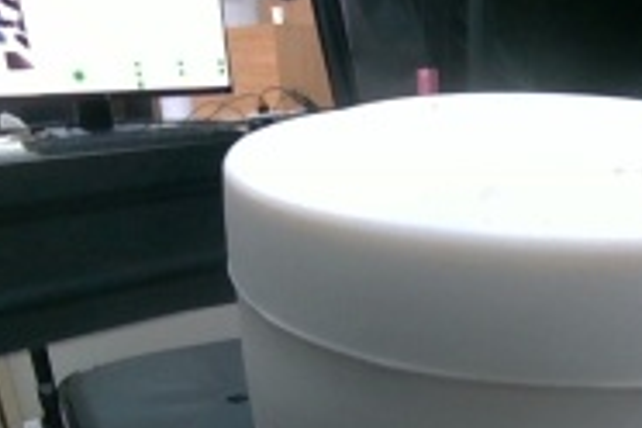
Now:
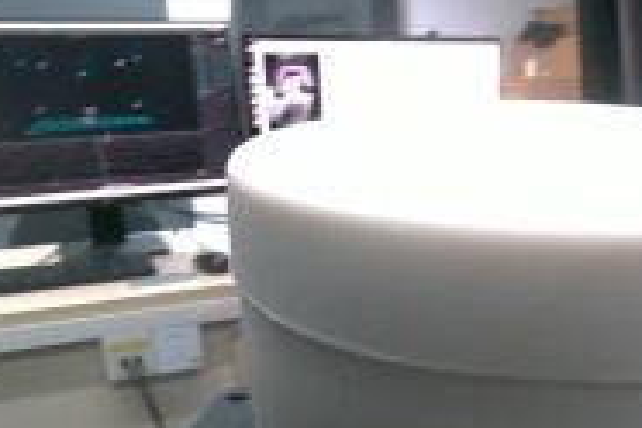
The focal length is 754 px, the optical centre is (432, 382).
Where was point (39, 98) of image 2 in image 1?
out of view
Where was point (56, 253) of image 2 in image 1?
out of view
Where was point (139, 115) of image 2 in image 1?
out of view
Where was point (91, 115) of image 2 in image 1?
out of view
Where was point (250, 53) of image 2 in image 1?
out of view
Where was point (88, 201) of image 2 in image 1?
out of view
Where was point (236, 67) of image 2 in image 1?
out of view
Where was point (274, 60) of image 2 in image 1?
out of view
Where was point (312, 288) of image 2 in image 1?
on the gripper
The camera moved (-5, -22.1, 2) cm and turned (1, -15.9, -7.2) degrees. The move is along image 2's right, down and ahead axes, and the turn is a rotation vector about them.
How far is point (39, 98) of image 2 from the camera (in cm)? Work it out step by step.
Same point in image 1: out of view, so can't triangulate
Depth by eye ≈ 145.9 cm
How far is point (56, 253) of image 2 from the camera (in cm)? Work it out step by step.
Same point in image 1: out of view, so can't triangulate
Depth by eye ≈ 158.0 cm
